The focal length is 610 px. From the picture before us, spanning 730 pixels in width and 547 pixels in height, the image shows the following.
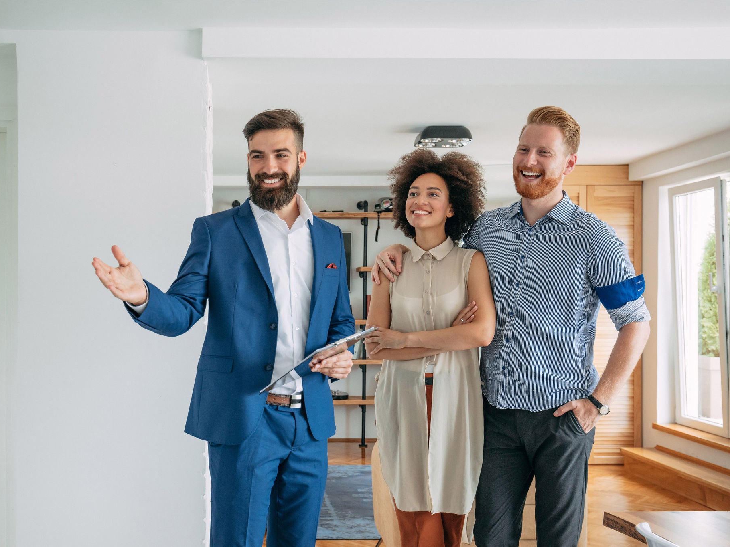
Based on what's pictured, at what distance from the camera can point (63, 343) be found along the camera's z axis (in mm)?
2893

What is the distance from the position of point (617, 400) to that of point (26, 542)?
498 cm

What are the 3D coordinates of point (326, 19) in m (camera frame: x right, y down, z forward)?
(-0.18, -1.19, 2.86)

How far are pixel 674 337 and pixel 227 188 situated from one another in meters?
5.03

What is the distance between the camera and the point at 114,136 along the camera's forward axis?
2.94 m

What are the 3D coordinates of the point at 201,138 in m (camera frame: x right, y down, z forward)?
(-0.79, -0.65, 2.97)

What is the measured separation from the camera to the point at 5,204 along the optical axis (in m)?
3.30

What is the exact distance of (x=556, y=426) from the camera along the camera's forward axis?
1.77 meters

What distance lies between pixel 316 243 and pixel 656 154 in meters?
4.73

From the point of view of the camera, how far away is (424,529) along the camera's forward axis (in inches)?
74.6

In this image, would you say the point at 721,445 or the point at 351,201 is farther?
the point at 351,201

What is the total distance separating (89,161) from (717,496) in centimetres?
484

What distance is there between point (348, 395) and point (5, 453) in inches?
174

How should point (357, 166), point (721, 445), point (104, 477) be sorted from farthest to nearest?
point (357, 166)
point (721, 445)
point (104, 477)

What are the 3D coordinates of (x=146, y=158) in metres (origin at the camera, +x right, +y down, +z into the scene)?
(-1.05, -0.55, 2.95)

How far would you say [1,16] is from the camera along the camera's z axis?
281 centimetres

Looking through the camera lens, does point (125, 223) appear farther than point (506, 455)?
Yes

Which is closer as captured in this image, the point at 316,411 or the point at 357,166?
the point at 316,411

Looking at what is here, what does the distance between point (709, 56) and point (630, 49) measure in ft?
1.26

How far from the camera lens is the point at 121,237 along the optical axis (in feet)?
9.61

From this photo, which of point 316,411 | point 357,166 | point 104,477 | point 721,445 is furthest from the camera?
point 357,166

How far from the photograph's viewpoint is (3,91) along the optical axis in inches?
124

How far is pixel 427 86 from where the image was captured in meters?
3.63
